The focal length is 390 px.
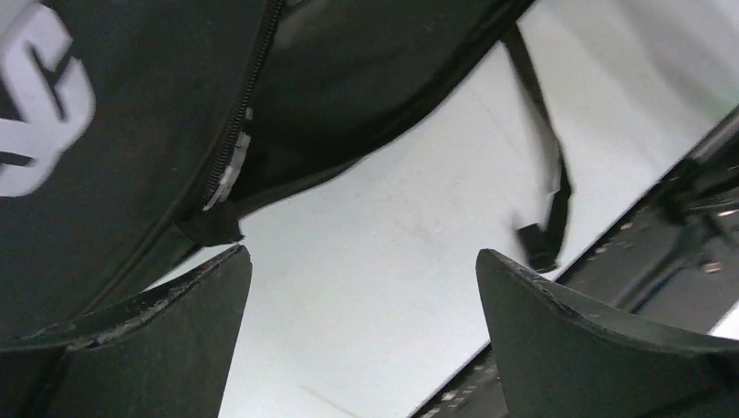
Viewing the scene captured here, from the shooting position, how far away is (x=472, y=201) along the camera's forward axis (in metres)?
0.328

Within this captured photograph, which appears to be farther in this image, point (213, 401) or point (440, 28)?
point (440, 28)

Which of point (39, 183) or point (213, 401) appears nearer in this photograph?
point (213, 401)

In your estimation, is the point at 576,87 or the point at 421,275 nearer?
the point at 421,275

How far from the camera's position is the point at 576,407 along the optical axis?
0.260ft

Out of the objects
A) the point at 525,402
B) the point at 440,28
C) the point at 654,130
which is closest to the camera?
the point at 525,402

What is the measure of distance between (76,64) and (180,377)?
0.941 feet

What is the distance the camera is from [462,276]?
1.050ft

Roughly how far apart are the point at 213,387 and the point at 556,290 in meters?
0.100

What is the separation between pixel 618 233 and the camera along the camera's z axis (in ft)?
1.122

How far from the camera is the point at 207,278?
0.110 metres

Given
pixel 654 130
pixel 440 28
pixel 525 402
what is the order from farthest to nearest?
pixel 654 130 > pixel 440 28 > pixel 525 402

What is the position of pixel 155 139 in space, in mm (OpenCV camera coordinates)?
(-150, -49, 272)

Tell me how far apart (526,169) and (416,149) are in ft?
0.323

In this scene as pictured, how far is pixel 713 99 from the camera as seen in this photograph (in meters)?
0.372

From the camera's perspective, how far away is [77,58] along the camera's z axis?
278 millimetres

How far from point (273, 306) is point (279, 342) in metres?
0.028

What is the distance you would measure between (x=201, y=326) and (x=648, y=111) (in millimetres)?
415

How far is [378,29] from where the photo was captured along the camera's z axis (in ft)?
1.060

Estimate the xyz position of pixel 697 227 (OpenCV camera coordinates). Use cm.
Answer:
(29.4, 1.7, 34.9)

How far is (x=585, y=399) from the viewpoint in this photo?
76mm

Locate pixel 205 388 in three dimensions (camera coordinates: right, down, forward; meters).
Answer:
(-0.046, 0.050, 0.109)

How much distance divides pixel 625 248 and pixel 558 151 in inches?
4.04
